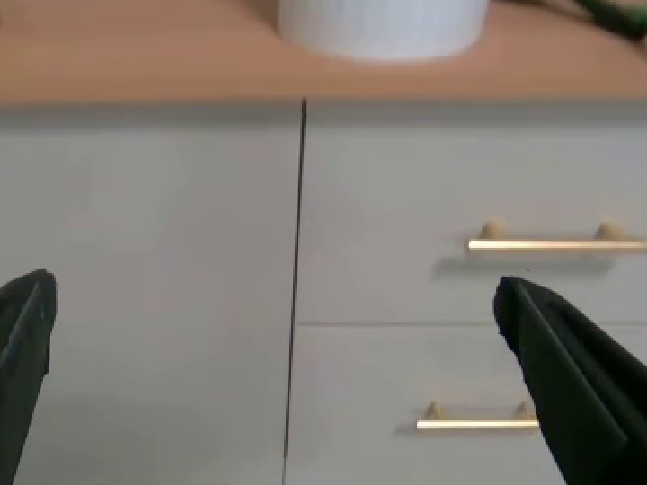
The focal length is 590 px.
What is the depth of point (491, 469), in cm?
71.5
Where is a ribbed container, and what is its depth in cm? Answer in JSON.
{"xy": [385, 17], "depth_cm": 35.7}
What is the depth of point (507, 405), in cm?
62.7
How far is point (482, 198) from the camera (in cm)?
44.7
